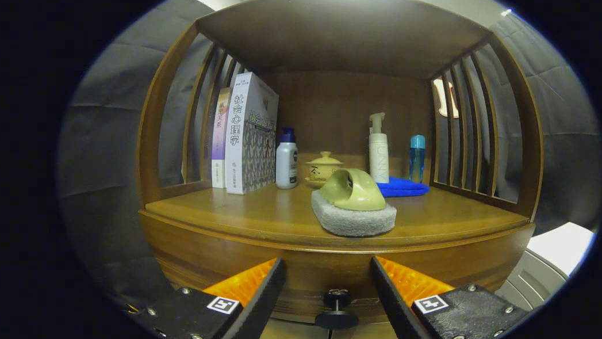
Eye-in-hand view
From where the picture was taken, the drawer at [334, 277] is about 13.4 cm away.
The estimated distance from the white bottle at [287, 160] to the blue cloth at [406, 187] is 23.2 cm.
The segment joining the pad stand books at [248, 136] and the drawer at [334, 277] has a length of 27.8 cm.
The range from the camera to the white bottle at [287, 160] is 36.1 cm.
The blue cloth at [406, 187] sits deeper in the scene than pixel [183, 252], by 14.4 cm.
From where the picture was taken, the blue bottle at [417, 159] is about 35.9 cm away.
